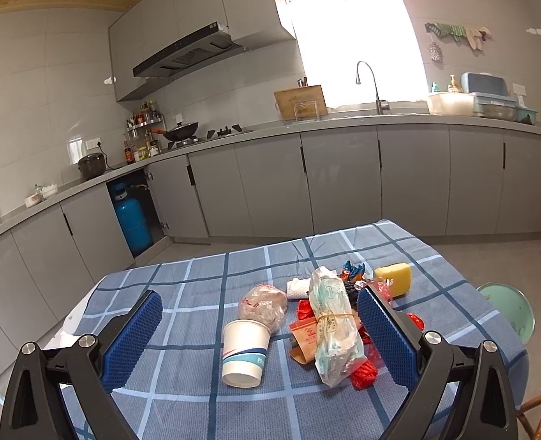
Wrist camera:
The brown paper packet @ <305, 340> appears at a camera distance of 0.287 m.
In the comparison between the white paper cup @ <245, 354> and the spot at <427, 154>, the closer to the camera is the white paper cup @ <245, 354>.
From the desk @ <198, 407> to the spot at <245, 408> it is 0.067 m.
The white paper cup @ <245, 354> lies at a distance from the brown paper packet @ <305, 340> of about 0.081 m.
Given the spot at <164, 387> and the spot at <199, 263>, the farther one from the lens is the spot at <199, 263>.
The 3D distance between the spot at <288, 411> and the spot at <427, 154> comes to 1.303 m.
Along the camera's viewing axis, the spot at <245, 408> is 0.241 m out.
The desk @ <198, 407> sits 0.245 m from the camera.
